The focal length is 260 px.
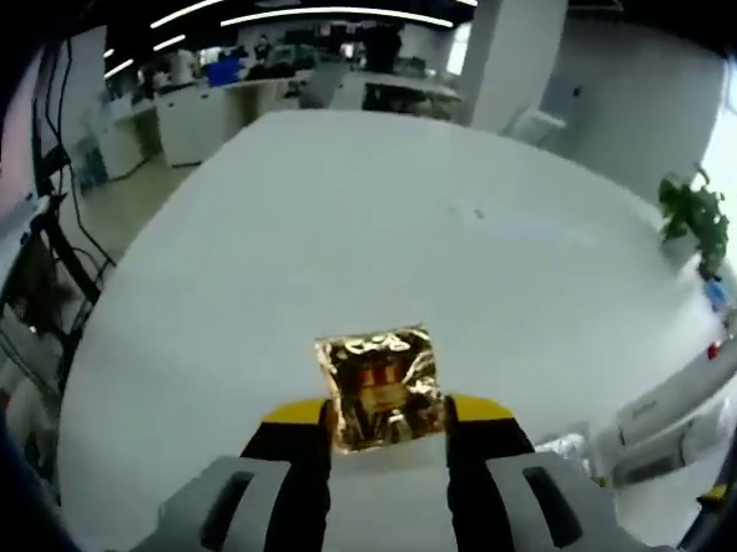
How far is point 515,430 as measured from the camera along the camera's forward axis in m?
0.066

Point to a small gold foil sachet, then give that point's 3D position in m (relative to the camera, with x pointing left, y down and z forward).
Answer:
[378, 384], at (-0.004, 0.051, 0.118)

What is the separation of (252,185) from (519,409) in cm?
43.0

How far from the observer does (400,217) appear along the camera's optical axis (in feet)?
1.063

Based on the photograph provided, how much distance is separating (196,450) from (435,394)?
171mm

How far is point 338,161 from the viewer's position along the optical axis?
0.429m

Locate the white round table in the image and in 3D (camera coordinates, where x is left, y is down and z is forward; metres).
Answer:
[356, 216], at (0.016, -0.073, 0.317)

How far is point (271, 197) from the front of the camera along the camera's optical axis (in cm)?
33.7

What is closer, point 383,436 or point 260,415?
point 383,436

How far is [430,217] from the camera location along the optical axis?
329mm

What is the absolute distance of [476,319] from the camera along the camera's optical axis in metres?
0.225

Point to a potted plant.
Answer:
(695, 216)

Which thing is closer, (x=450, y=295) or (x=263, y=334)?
(x=263, y=334)

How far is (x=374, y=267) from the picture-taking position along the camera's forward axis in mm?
261

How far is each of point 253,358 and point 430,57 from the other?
16.787ft

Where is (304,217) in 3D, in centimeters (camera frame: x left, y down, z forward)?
(7.7, -7.0, 30.9)

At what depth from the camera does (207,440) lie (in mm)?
136

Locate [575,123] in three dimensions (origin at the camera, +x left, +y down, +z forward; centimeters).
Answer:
(-226.4, -171.6, 189.8)

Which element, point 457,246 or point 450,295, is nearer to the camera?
point 450,295

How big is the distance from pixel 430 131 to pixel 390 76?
91.32 inches
